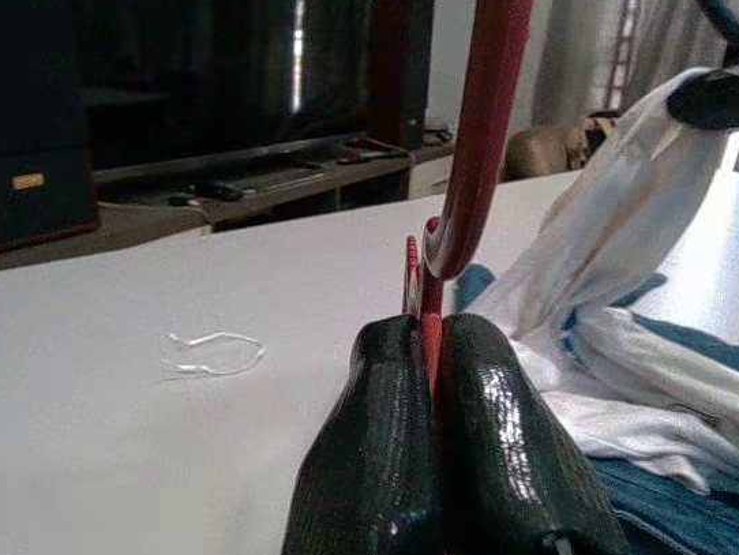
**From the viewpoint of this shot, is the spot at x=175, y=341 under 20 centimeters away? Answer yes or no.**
No.

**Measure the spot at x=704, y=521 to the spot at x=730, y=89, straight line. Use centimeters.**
Around 20 centimeters.

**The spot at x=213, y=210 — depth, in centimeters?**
Around 112 centimeters.

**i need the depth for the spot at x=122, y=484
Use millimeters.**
Around 289 millimeters.

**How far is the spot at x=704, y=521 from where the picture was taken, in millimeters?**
Around 246 millimeters.

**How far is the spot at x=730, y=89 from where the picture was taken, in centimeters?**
Around 25 centimeters.

